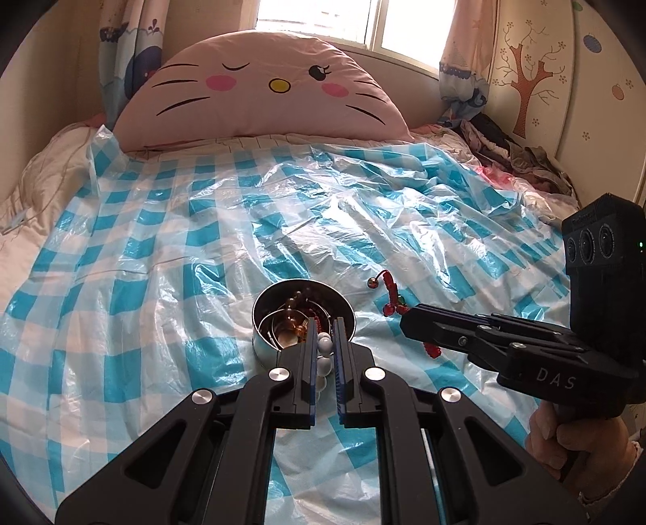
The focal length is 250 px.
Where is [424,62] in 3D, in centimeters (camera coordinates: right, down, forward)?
(59.1, -114.9, 98.4)

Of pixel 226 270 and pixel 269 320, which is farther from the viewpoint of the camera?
pixel 226 270

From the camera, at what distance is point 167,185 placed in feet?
1.658

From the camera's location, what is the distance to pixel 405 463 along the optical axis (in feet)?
0.140

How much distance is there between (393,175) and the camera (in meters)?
0.639

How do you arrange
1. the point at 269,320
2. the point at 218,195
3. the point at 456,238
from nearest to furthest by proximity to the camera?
the point at 269,320 → the point at 456,238 → the point at 218,195

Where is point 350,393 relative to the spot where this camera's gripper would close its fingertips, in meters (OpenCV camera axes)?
(0.010, 0.008, -0.058)

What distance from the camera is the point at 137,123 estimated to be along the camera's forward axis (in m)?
0.527

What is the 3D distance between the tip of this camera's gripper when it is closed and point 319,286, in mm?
137

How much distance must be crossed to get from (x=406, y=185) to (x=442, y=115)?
1016 mm

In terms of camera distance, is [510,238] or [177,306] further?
[510,238]

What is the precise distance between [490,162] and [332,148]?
901 mm

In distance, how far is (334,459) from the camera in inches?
6.19

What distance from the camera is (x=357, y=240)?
38.1 cm

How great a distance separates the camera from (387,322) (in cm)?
27.5

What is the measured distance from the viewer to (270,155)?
662 mm

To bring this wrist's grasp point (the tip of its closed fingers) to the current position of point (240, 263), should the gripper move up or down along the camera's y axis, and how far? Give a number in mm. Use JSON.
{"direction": "up", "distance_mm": 34}

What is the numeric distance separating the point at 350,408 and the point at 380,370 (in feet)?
0.062

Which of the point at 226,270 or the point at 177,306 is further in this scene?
the point at 226,270

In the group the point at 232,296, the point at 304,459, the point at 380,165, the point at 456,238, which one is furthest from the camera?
the point at 380,165

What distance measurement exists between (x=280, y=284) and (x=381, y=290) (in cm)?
12.8

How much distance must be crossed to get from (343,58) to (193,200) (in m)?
0.814

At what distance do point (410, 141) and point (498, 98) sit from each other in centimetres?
107.1

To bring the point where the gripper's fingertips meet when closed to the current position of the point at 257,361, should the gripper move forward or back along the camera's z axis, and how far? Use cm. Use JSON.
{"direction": "forward", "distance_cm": 9.7}

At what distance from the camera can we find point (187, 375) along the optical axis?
192 millimetres

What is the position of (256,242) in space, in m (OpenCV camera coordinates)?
(-0.094, -0.030, 0.358)

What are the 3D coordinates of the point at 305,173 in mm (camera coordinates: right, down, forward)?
(-39, -217, 578)
